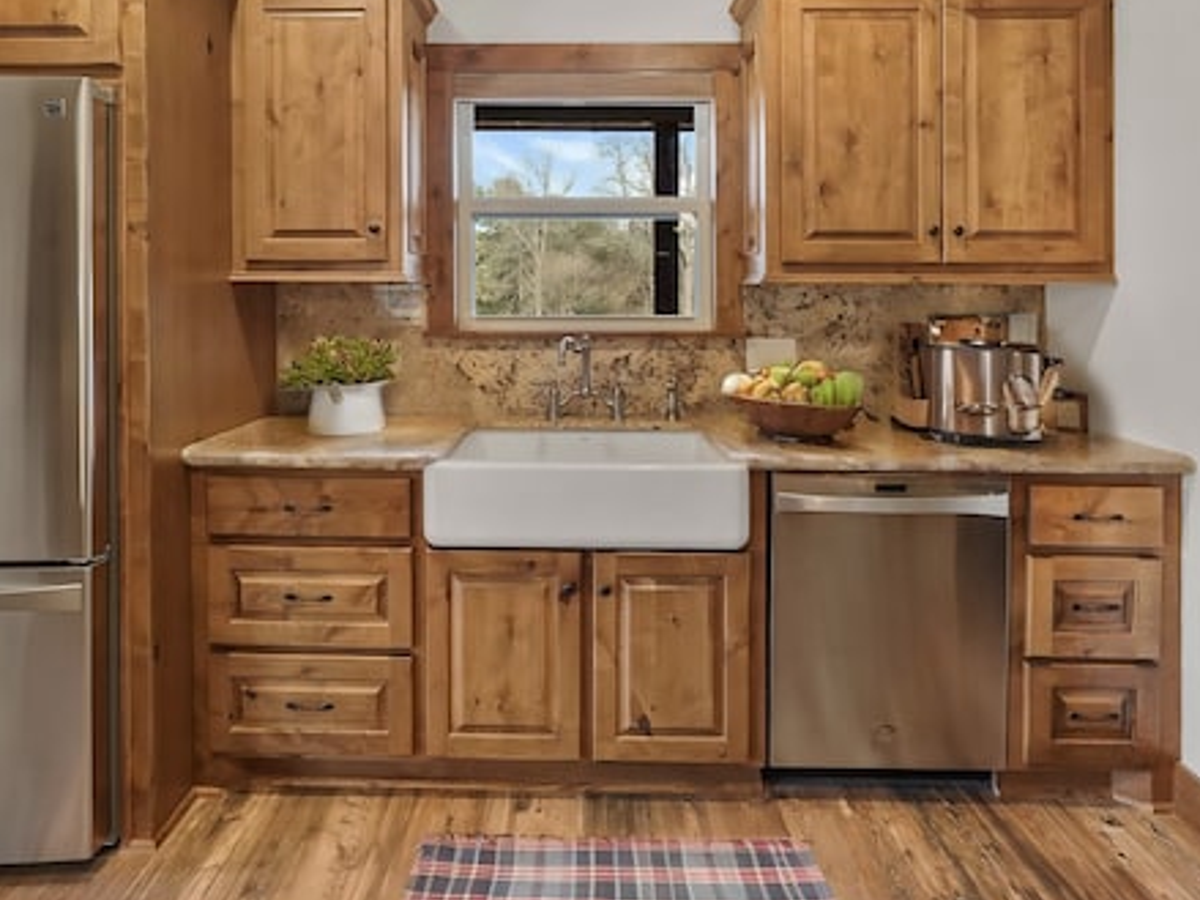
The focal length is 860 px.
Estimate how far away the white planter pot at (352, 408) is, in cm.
255.9
